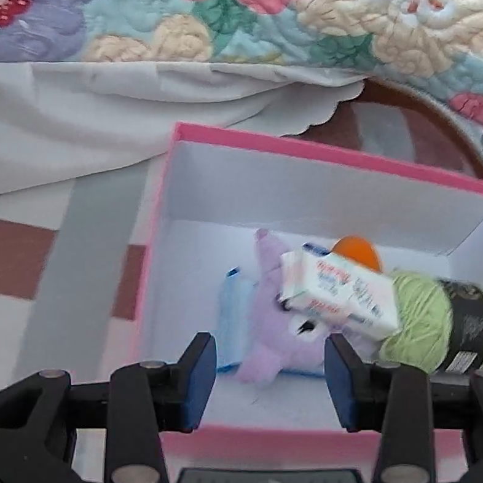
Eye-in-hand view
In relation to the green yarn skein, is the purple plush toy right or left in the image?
left
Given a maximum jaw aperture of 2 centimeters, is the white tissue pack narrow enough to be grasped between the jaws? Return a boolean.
false
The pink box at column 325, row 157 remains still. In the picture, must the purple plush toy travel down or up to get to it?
up
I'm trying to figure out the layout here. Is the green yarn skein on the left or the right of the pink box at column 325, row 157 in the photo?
right
